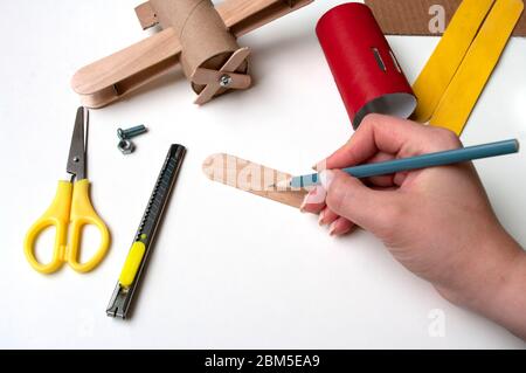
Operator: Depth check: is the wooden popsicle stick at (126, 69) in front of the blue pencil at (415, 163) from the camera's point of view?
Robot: no
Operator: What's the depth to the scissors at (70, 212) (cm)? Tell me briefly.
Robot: The scissors at (70, 212) appears at a camera distance of 52.7 centimetres.
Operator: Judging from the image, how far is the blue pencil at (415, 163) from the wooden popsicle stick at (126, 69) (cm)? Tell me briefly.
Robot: The blue pencil at (415, 163) and the wooden popsicle stick at (126, 69) are 23.9 centimetres apart.
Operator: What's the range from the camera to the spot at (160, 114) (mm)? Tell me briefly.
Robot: Along the camera's viewing axis, the spot at (160, 114) is 573 millimetres out.
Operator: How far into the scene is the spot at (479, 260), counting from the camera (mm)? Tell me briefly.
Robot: The distance from the camera to the spot at (479, 260) is 461 millimetres.
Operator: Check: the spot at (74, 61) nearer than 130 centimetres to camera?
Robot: yes
